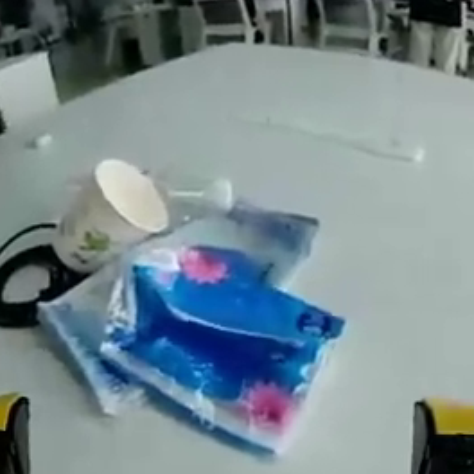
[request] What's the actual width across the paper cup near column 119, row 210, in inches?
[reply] The real-world width of the paper cup near column 119, row 210 is close to 2 in.
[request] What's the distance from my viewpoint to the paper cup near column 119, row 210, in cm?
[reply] From where the picture was taken, the paper cup near column 119, row 210 is about 26 cm away.
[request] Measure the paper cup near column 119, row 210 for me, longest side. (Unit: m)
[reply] Measured along its longest side, the paper cup near column 119, row 210 is about 0.10 m.
